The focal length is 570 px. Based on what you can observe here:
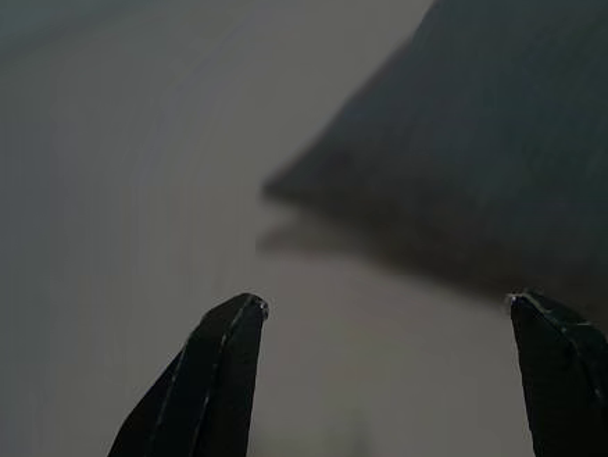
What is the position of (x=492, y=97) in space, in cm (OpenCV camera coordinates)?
(9.9, -6.8, 29.2)

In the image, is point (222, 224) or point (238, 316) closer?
point (238, 316)

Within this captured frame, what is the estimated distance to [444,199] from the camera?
270 mm

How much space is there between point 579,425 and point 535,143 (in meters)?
0.213

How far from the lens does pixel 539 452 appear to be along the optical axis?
9.1 centimetres

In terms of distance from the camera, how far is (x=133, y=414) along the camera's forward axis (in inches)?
3.04

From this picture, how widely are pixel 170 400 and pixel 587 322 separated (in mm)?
64

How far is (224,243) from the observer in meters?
0.435

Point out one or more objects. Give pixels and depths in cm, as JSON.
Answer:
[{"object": "pillow", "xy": [568, 185], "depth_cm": 24.8}]

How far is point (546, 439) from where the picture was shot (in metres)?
0.088

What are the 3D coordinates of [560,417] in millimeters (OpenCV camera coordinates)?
(40, 29, 84)

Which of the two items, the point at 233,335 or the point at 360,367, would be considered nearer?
the point at 233,335

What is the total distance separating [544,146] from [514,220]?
1.62 inches

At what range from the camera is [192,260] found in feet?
1.427

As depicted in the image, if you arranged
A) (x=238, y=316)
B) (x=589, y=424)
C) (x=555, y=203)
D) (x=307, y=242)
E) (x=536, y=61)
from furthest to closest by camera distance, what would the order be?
1. (x=307, y=242)
2. (x=536, y=61)
3. (x=555, y=203)
4. (x=238, y=316)
5. (x=589, y=424)

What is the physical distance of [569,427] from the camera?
8.0cm

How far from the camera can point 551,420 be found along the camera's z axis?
0.285 feet
